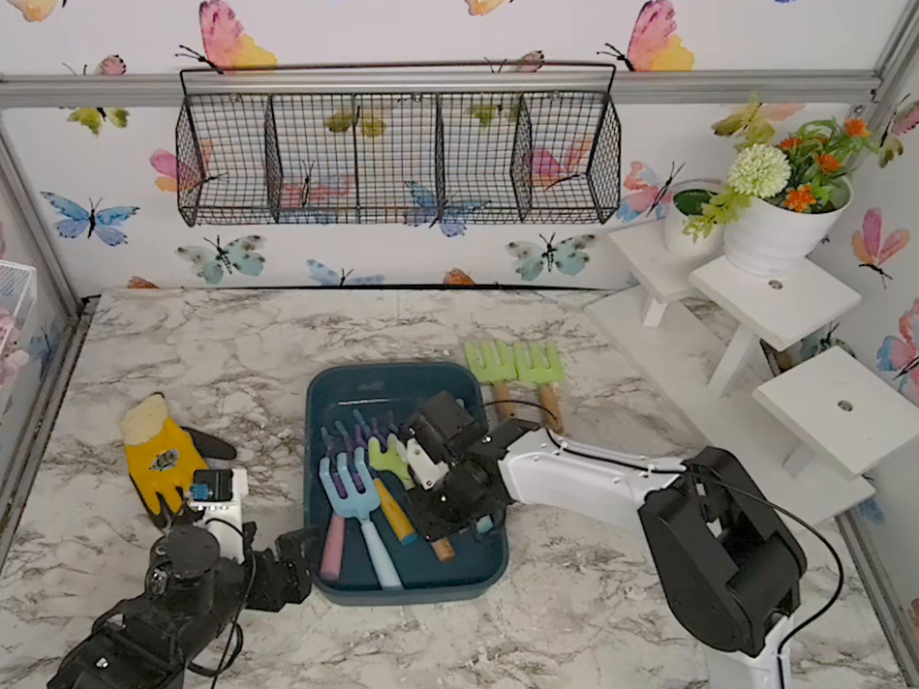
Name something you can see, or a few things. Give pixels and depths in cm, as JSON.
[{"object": "artificial flowers", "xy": [810, 170], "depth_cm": 84.3}, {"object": "white flower pot", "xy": [772, 238], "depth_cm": 89.4}, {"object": "small white pot", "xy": [682, 199], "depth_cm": 104.3}, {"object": "white stepped wooden shelf", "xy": [802, 430], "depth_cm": 88.2}]
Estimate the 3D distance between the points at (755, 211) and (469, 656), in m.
0.626
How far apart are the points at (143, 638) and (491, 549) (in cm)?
46.9
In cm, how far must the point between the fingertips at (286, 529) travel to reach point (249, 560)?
10.7
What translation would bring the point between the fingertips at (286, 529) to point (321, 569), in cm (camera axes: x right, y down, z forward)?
2.9, 7.3, 11.0
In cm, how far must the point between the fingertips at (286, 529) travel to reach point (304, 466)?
16.1
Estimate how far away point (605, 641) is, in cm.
87.8
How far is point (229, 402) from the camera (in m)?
1.112
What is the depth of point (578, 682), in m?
0.854
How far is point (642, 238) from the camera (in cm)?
110.1
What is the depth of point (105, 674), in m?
0.567
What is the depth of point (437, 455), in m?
0.804
